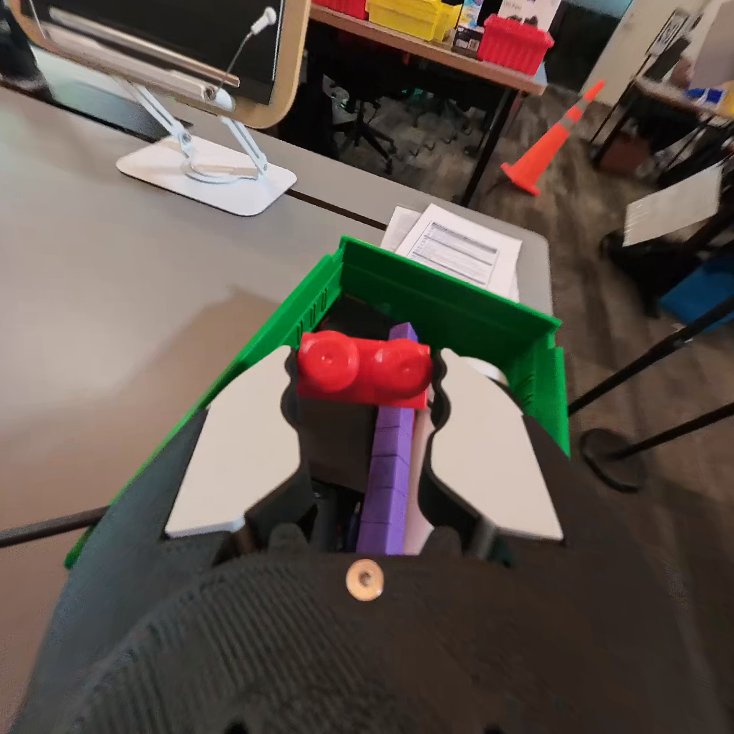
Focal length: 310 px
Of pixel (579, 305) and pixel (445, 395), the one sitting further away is pixel (579, 305).
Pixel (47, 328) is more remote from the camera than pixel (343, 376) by 15.5 centimetres.
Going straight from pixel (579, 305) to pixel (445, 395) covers 204.3 centimetres.
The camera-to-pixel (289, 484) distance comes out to 7.0 centimetres.
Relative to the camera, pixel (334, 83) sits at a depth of 189.8 centimetres.
